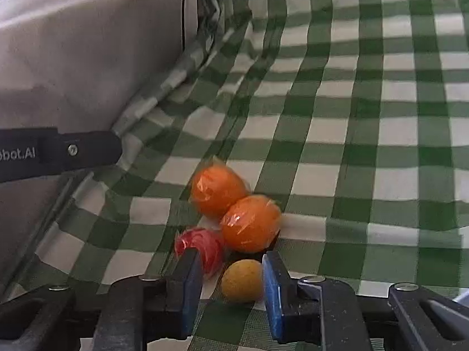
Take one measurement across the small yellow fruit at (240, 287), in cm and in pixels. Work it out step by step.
Actual size: about 2.8 cm
Opposite edges: (240, 259), (240, 304)
Apparent size = 304 - 259 = 45 px
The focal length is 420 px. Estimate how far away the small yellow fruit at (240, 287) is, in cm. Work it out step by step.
Depth = focal length * actual size / apparent size = 420 * 2.8 / 45 = 26.1 cm
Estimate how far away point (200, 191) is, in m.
0.298
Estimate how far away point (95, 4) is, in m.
0.363
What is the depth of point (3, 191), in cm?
29.1
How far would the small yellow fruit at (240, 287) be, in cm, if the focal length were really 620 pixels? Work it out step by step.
Depth = focal length * actual size / apparent size = 620 * 2.8 / 45 = 38.6 cm
